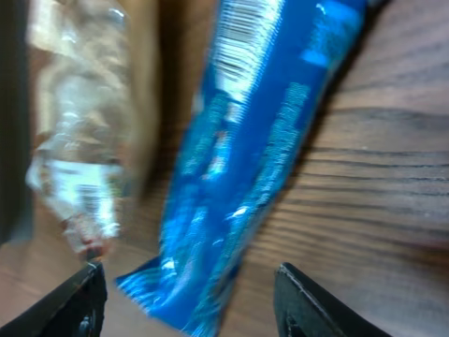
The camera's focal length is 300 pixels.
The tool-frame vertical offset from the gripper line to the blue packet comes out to seven centimetres up.
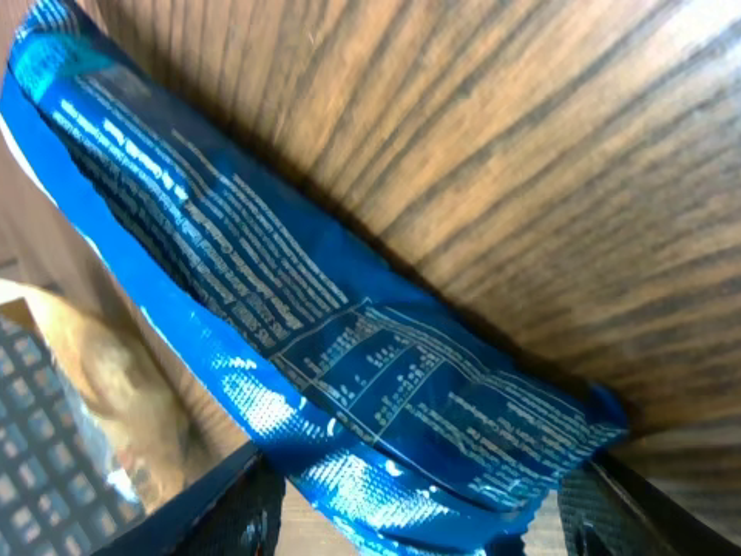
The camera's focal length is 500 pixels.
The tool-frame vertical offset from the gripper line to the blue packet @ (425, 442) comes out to one centimetre up.
